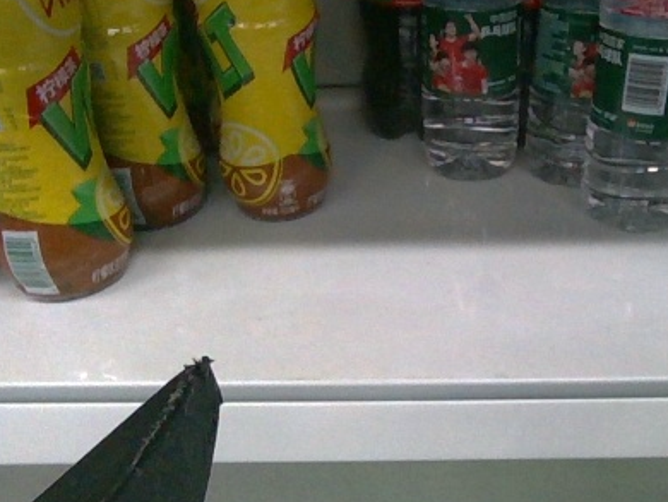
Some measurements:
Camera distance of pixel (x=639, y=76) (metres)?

0.338 meters.

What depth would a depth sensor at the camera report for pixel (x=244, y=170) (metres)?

0.408 meters.

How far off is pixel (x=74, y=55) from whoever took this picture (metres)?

0.327 meters.

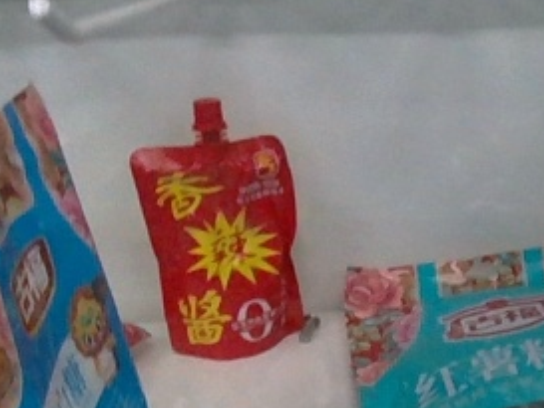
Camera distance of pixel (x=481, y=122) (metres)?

0.548 meters.

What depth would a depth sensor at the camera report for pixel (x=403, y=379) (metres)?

0.473 meters.

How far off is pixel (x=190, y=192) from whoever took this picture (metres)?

0.521 meters.

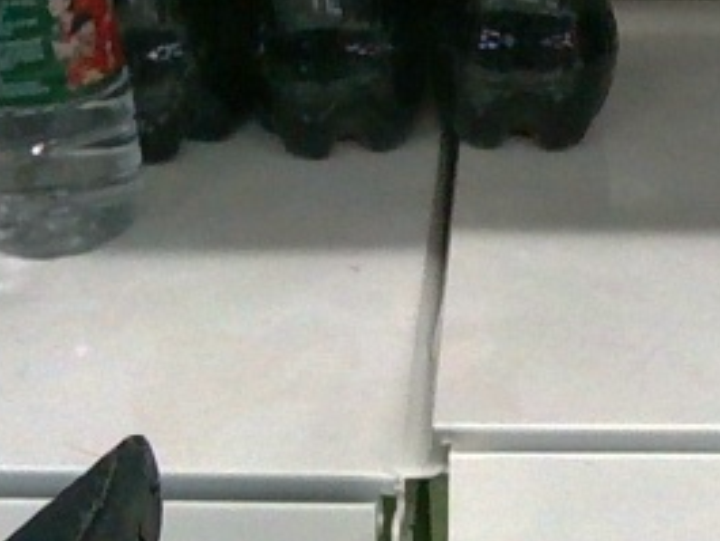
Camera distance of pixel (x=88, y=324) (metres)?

0.377 meters.

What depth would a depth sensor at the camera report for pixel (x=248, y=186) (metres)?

0.448 meters.

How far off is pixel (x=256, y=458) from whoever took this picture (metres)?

0.319 meters.

